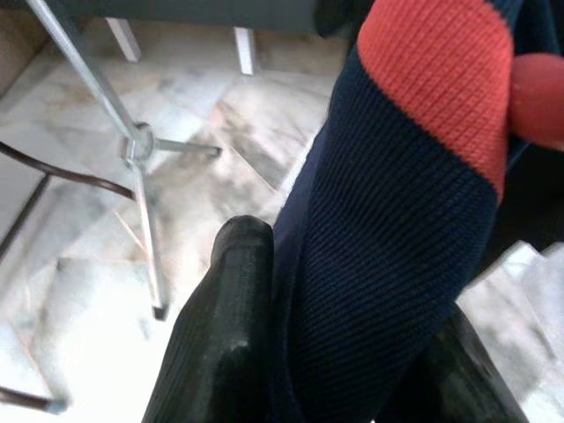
Tell me if the spot at (544, 345) is beyond 40 cm from the camera. Answer yes or no.

Yes

Can you tell how far the spot at (426, 109) is from the camera?

~5.5 cm

How much distance separates the camera from the spot at (84, 66)?

~45.3 cm

In this picture, how far from the camera is the spot at (522, 293)?

~74.9 cm

The spot at (105, 340) closer than the spot at (545, 130)? Answer yes or no.

No

Given 150 cm, is the spot at (479, 321) nearer the camera than that? Answer yes or no.

Yes

